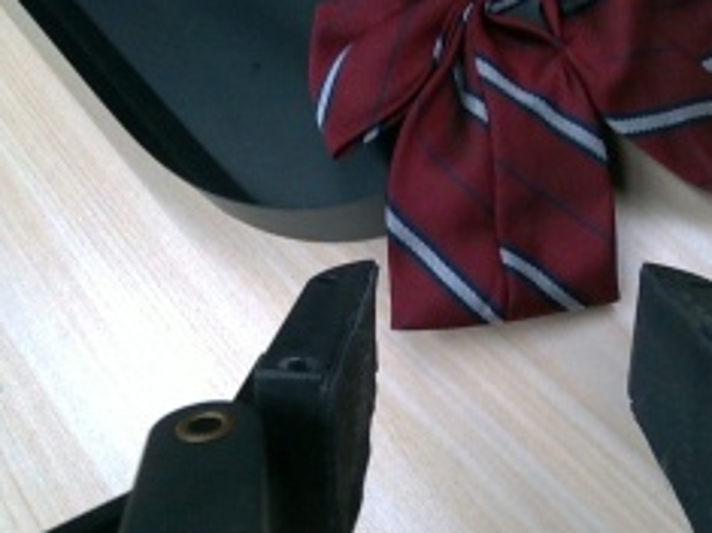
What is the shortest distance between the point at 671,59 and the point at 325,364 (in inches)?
5.66

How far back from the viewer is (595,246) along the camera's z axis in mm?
172

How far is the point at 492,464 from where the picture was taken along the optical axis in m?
0.179

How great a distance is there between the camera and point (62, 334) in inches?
9.09

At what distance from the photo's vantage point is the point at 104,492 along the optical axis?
210 millimetres

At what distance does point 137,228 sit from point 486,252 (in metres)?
0.125

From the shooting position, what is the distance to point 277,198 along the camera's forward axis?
0.222 metres

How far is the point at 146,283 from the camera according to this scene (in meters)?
0.228

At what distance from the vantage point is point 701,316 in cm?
7.8

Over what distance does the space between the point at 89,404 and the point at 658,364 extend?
185 millimetres

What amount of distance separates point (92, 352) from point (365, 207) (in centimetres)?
10.7

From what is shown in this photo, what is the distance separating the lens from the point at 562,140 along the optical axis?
169 millimetres

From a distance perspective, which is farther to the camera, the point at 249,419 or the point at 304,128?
the point at 304,128

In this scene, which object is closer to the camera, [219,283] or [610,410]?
[610,410]

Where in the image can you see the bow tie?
(543, 83)

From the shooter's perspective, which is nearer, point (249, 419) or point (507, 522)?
point (249, 419)

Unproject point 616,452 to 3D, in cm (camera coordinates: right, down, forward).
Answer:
(7.1, 5.1, 17.1)

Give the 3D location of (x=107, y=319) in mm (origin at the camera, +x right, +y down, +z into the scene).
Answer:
(-80, 17, 228)
